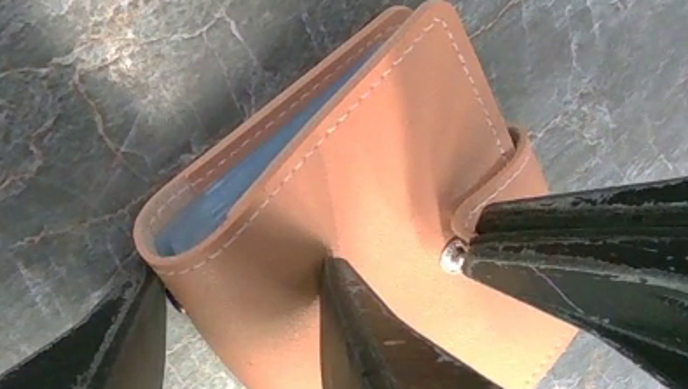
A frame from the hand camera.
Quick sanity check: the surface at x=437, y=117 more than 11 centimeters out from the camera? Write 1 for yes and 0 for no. 1
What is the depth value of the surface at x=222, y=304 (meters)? 0.136 meters.
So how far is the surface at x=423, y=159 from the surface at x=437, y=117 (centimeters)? My estimate is 0.9 centimeters.
